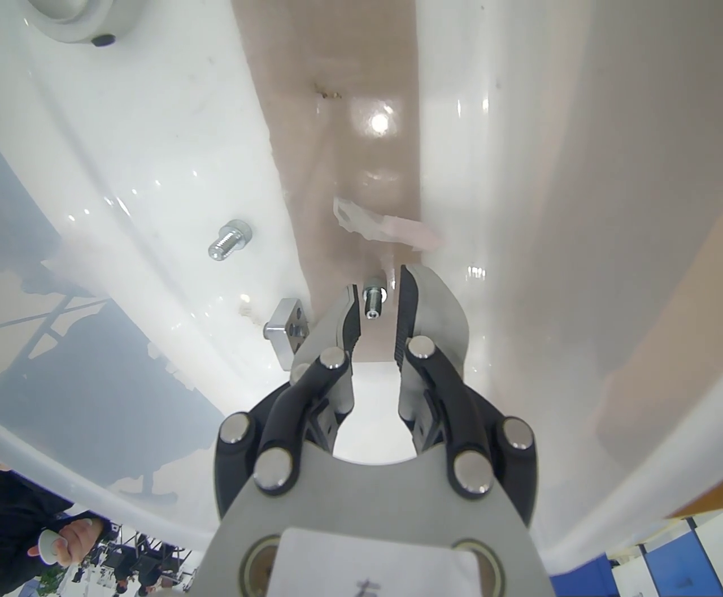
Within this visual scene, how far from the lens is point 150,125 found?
0.099 m

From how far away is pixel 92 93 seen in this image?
9.2cm

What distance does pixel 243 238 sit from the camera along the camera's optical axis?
0.120 m

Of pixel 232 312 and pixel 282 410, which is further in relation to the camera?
pixel 232 312

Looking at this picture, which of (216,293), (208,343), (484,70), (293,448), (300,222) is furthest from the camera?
(208,343)

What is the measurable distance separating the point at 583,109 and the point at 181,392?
11.33 inches

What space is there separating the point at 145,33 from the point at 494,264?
0.163 metres

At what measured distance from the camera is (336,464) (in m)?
0.060

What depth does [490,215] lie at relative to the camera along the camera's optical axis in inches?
4.50

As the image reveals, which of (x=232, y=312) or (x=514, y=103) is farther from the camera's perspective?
(x=232, y=312)

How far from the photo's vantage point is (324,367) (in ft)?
0.276

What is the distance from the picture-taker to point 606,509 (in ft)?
0.223

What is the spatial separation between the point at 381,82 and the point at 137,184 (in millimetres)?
114

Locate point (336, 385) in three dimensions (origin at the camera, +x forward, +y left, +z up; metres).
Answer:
(0.081, 0.010, -0.030)

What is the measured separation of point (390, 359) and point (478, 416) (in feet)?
0.353

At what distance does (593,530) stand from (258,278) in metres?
0.162

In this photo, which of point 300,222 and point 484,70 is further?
point 300,222

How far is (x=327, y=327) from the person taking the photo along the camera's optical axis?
10.1 cm

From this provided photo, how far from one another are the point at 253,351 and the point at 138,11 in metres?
0.170

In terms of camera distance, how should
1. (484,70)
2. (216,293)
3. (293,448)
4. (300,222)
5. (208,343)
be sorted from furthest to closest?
1. (208,343)
2. (216,293)
3. (300,222)
4. (484,70)
5. (293,448)

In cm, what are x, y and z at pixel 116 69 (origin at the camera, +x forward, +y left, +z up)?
(8.7, 9.4, 7.9)

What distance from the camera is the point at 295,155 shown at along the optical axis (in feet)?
0.343

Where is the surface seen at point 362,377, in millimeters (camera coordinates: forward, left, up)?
(188, 5, -65)
